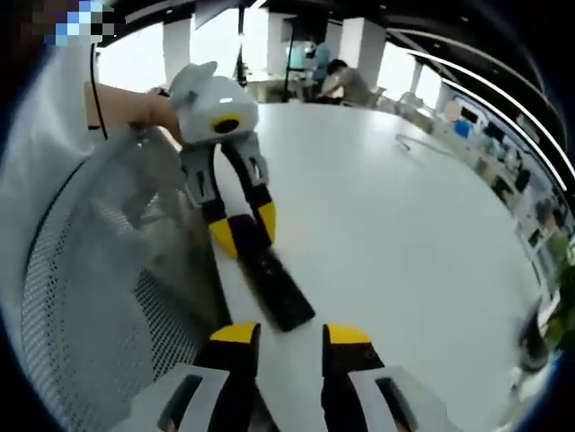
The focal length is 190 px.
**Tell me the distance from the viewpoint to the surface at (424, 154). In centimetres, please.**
Somewhere near 51.9 cm.

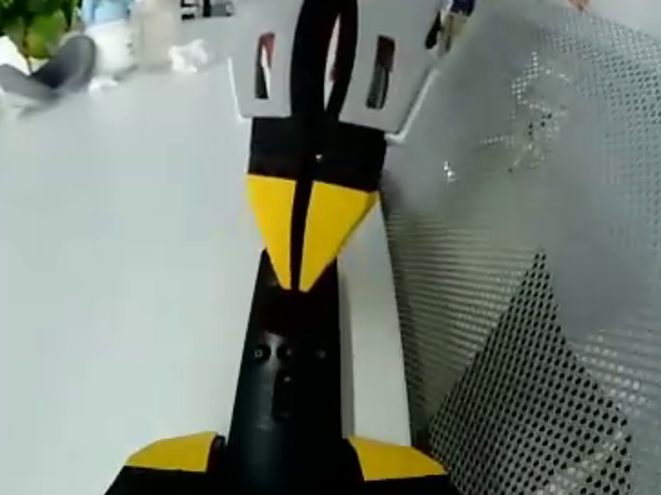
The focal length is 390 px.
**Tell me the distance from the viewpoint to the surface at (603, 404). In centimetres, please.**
Somewhere near 11.9 cm.

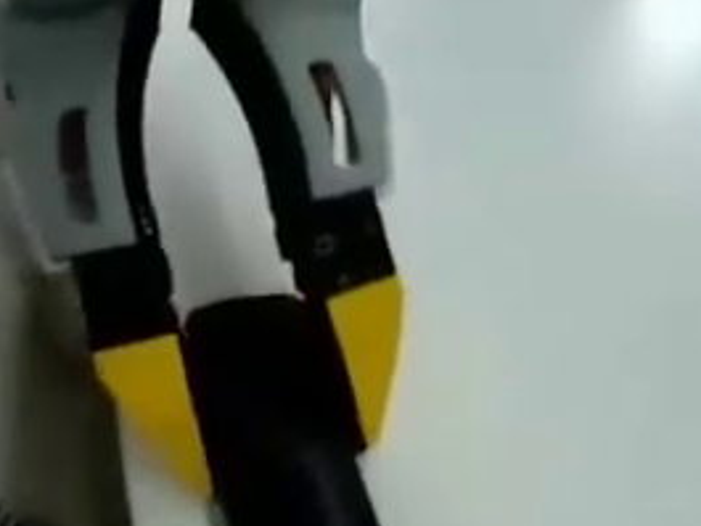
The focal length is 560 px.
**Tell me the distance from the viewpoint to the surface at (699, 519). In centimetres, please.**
Somewhere near 14.8 cm.

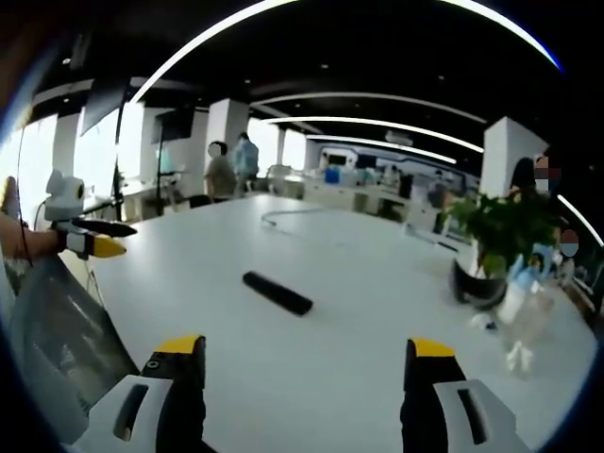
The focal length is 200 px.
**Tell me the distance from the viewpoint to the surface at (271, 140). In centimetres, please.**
Somewhere near 458.3 cm.

